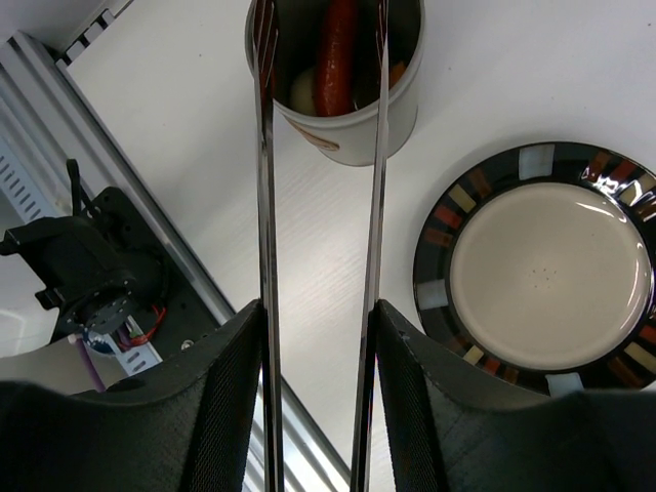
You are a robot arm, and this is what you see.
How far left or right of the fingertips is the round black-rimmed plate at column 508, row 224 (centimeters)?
Right 16.0 cm
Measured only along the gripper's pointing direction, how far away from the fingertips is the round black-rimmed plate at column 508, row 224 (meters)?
0.157 m
